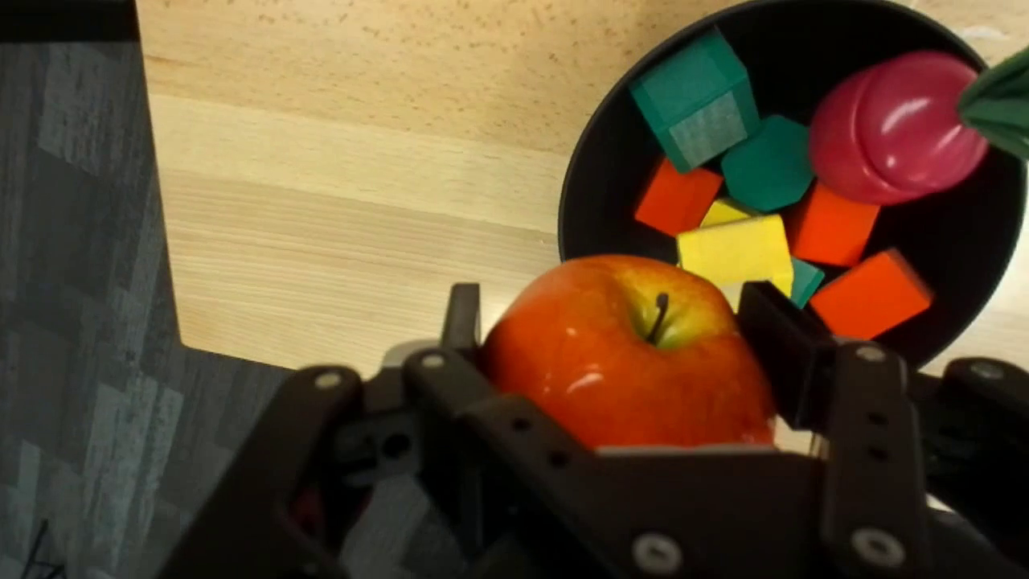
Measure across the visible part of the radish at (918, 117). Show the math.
Physical size ≈ 5.0 cm
Edges: (918, 51), (918, 198)
Size in pixels = 198 - 51 = 147 px
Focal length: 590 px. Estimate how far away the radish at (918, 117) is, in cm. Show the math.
Depth = focal length · physical size / size in pixels = 590 · 5.0 / 147 = 20.1 cm
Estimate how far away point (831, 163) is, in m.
0.217
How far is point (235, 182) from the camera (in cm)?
34.5
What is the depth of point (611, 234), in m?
0.282
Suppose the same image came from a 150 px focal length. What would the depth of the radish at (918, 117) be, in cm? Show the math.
Depth = focal length · physical size / size in pixels = 150 · 5.0 / 147 = 5.1 cm
